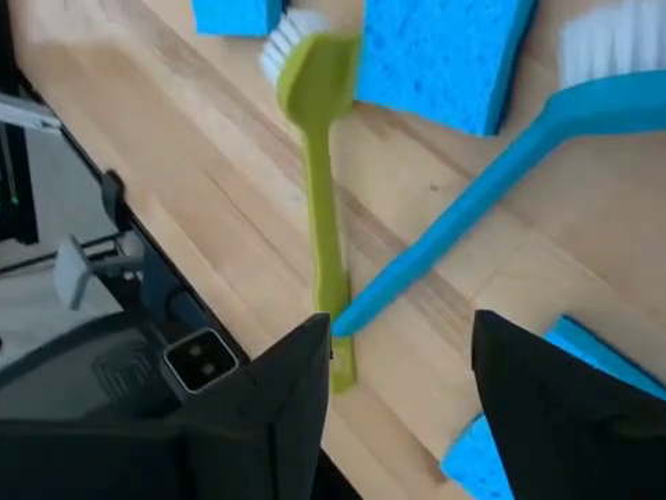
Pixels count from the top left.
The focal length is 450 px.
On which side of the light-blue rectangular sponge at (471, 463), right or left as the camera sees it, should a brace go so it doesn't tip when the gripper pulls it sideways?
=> left
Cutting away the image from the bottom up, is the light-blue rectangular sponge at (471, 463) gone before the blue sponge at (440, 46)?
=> yes
